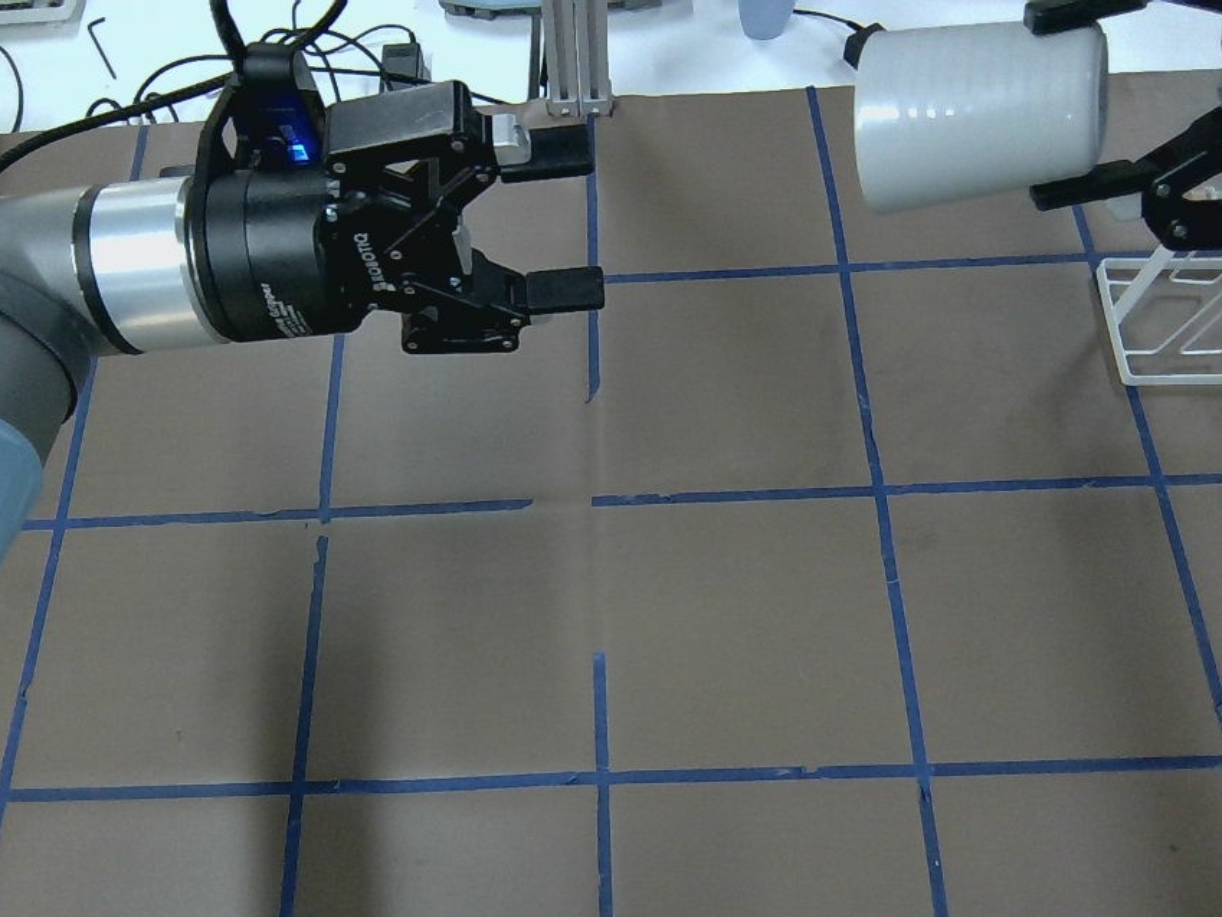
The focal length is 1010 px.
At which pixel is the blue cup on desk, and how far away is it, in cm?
(763, 20), 118.9 cm
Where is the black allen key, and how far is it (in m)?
(91, 28), 1.290 m
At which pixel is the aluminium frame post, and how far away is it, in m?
(577, 39), 0.978 m
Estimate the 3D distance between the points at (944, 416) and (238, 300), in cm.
67.0
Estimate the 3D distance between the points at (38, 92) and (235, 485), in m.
0.694
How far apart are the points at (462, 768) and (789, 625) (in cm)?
28.9
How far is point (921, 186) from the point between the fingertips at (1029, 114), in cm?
4.7
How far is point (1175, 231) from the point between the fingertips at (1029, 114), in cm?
7.3
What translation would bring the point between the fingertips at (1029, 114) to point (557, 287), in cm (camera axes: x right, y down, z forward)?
-18.6, 4.4, 10.0
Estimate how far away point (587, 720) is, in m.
0.805
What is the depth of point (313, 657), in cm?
83.9
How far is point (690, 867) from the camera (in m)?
0.754
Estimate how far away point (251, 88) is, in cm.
45.6
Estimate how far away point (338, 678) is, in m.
0.830
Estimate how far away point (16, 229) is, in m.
0.427
